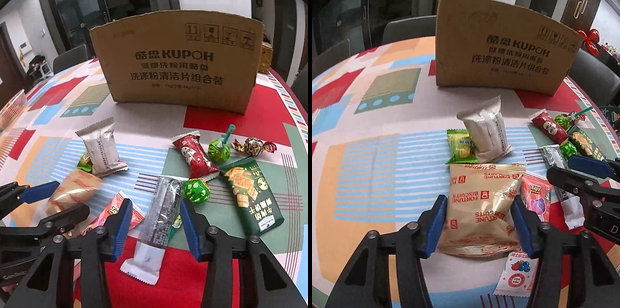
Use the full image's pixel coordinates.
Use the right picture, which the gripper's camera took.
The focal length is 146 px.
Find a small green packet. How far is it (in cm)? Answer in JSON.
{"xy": [460, 145], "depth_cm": 14.1}
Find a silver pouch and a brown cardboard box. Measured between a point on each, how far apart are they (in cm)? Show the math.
Silver pouch: pixel (487, 129), depth ≈ 12.8 cm
Brown cardboard box: pixel (504, 49), depth ≈ 16.2 cm
Offset in the image plane ≈ 13.5 cm
Depth offset = 16.2 - 12.8 = 3.4 cm
Straight-line distance = sqrt(offset in the image plane^2 + depth offset^2) = sqrt(13.5^2 + 3.4^2) = 13.9 cm
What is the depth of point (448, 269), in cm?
9.6
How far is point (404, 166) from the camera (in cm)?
13.6
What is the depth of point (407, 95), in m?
0.19
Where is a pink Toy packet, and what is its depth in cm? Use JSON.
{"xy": [536, 196], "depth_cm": 13.0}
